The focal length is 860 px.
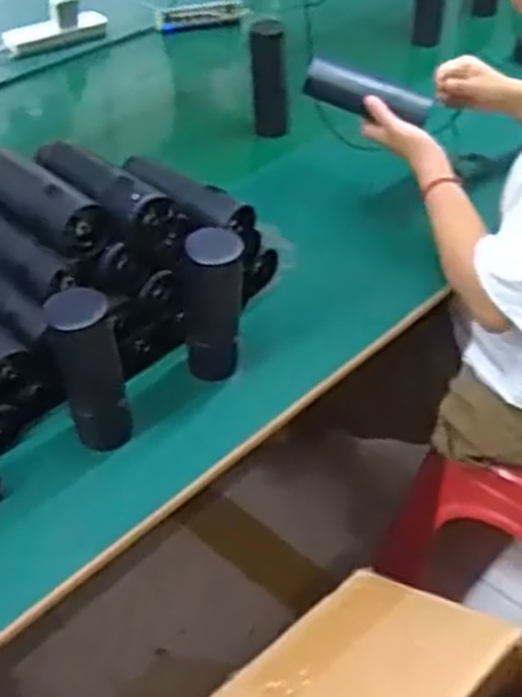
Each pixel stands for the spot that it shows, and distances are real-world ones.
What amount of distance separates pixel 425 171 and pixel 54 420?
55.0cm

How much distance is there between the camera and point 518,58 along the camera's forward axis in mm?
1473

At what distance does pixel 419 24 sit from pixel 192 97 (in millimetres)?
470

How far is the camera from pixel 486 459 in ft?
3.74

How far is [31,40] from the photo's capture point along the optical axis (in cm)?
154.2

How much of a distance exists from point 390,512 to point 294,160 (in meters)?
0.68

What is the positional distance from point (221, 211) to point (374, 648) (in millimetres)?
455

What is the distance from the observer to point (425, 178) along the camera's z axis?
1.06 meters

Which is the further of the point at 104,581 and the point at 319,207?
the point at 104,581

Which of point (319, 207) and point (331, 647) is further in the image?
point (319, 207)

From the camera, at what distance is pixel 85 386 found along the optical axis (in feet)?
2.62

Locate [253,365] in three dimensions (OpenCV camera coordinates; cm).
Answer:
(-0.8, 1.8, 93.5)

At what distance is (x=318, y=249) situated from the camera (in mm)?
1123

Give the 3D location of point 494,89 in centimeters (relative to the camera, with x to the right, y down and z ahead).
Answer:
(30.7, -34.1, 112.3)

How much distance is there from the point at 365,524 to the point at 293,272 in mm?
655

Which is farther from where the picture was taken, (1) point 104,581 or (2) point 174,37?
(2) point 174,37

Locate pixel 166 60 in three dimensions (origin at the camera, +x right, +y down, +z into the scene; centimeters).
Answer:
(-18.9, -57.6, 169.6)

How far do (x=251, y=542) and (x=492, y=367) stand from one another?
2.282 feet

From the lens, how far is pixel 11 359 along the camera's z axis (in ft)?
2.58

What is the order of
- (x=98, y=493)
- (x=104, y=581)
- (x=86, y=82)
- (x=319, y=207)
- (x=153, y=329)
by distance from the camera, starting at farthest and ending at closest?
(x=86, y=82) > (x=104, y=581) > (x=319, y=207) > (x=153, y=329) > (x=98, y=493)

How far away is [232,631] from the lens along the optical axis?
147.4 centimetres

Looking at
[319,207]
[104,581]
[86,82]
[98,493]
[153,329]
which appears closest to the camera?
[98,493]

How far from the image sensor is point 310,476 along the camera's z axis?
160.0 centimetres
